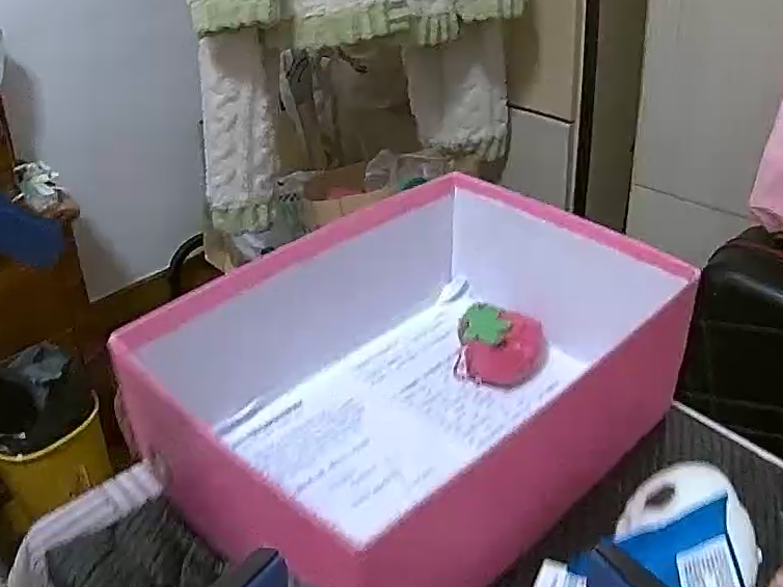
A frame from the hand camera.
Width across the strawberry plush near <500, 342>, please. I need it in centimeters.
5.9 centimeters.
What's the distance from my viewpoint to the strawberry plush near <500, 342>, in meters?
0.510 meters.
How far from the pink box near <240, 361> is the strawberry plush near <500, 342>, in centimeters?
16.8 centimeters.
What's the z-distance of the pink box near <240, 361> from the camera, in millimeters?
473 millimeters.
